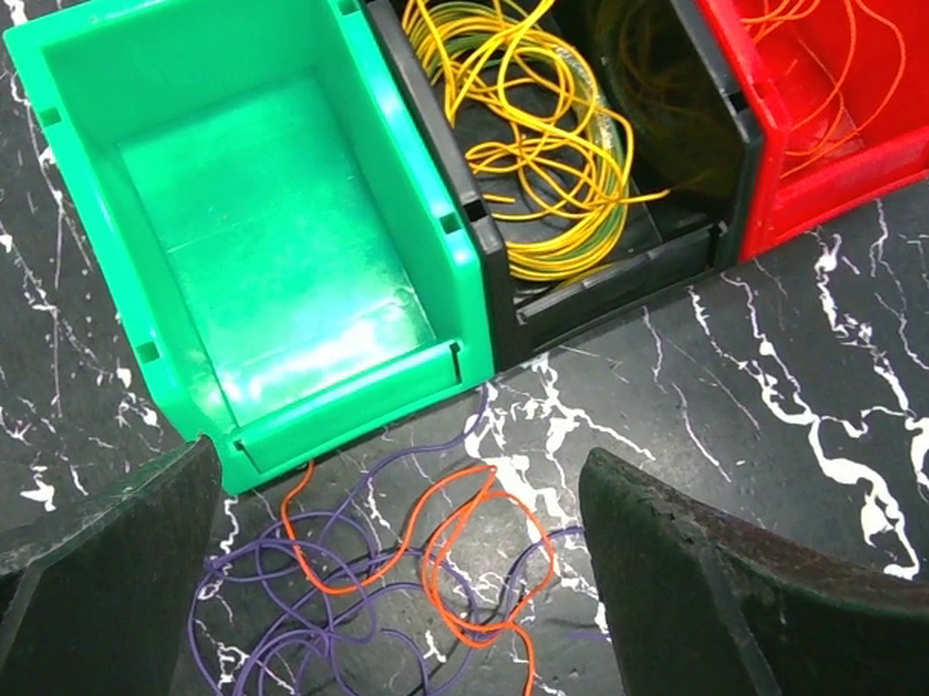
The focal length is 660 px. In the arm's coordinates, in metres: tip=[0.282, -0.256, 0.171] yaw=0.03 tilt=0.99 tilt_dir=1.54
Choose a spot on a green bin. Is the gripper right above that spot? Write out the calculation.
Green bin: pixel (257, 230)
Going straight down, the gripper lands at: (368, 449)
Offset right in the image ~ -0.052 m
Offset up in the image ~ 0.100 m
Image right, in the arm's axes = (cos(yaw), sin(yaw)) = (cos(0.03), sin(0.03)) = (1.000, 0.030)
Image up, in the arm's axes = (-sin(yaw), cos(yaw)) = (-0.030, 1.000)
Move = offset right * image right + offset up * image up = -0.052 * (1.000, 0.030) + 0.100 * (-0.030, 1.000) = (-0.055, 0.098) m
Goal = tip + move = (0.282, -0.256) + (-0.055, 0.098) = (0.227, -0.158) m
Length of the move = sqrt((-0.055)**2 + 0.098**2) = 0.112 m
Lined up (within 0.02 m)? 0.112 >= 0.02, so no
